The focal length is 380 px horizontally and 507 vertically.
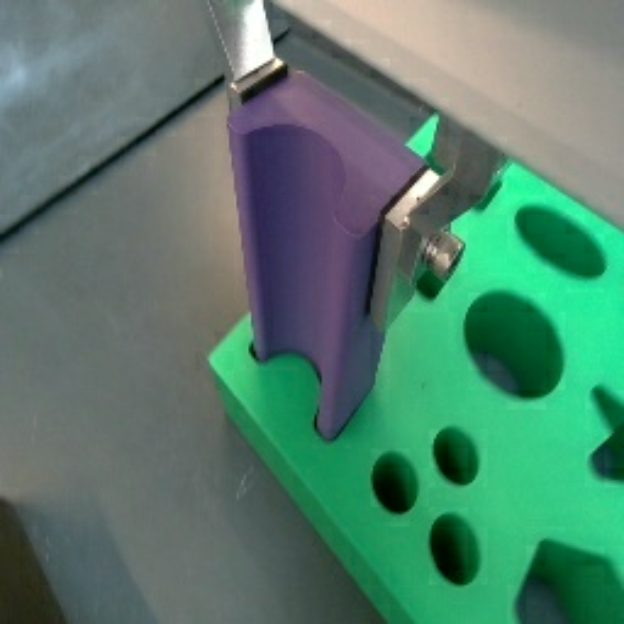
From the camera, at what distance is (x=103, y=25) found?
1.166ft

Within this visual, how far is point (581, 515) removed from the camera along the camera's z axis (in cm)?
16.8

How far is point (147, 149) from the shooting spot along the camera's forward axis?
367 mm

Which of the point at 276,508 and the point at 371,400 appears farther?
the point at 276,508

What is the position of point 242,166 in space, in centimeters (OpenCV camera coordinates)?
(-2.3, -4.0, 13.9)

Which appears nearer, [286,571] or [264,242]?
[264,242]

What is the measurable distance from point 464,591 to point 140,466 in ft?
0.608

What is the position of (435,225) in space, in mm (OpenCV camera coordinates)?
(37, -18, 106)

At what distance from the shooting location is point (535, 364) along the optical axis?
229 mm

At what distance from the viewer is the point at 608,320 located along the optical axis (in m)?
0.213

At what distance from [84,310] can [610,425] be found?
344mm

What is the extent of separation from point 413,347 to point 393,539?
77 millimetres

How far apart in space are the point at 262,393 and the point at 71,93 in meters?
0.297

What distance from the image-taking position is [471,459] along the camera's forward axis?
187 mm

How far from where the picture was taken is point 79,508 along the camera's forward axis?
0.223 m

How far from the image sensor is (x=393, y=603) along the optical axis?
163 mm

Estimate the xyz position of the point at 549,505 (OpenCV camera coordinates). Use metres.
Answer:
(0.111, 0.066, 0.170)

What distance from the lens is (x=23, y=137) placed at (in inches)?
12.69

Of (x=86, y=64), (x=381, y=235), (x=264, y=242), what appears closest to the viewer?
(x=381, y=235)

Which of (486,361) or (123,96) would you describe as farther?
(123,96)

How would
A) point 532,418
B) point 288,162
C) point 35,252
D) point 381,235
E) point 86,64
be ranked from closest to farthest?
point 381,235 < point 288,162 < point 532,418 < point 35,252 < point 86,64

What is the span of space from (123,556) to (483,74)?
23.9 cm

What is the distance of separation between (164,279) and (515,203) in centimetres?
25.8
